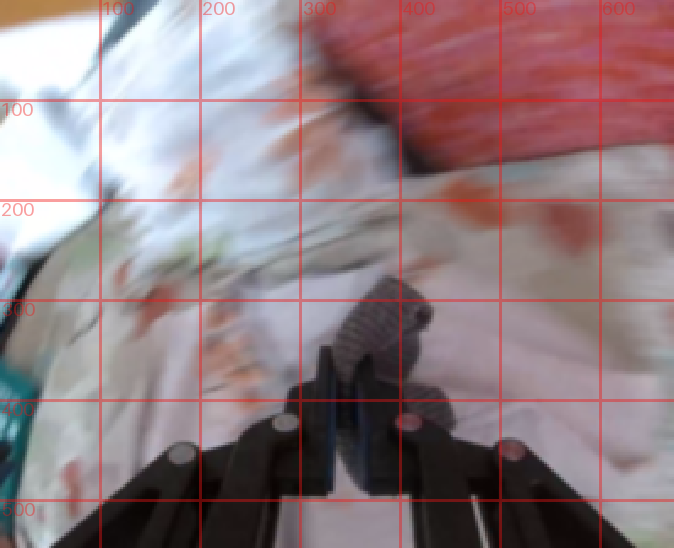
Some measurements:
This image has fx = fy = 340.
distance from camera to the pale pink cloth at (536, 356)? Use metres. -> 0.239 m.
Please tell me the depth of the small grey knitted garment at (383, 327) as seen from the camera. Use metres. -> 0.114 m.
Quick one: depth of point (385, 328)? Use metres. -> 0.115 m.
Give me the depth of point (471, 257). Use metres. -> 0.310 m.
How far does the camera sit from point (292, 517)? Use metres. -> 0.205 m.
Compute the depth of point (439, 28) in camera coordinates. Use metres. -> 0.286 m.
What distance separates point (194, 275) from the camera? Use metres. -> 0.410 m.
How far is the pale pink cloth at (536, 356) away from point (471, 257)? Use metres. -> 0.116 m.
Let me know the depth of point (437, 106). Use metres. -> 0.370 m.
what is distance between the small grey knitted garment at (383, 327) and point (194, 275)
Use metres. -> 0.359 m.
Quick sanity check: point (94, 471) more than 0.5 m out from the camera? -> No.
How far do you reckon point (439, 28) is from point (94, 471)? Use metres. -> 0.649 m.
